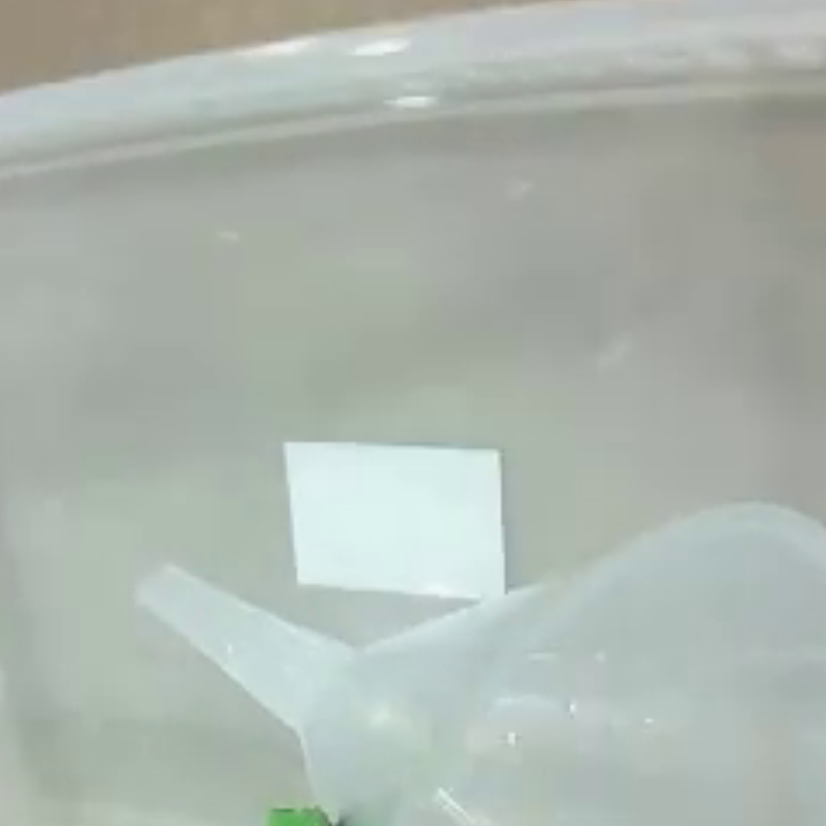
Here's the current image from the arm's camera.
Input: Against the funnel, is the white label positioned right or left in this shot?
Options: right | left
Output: left
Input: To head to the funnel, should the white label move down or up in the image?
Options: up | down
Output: down
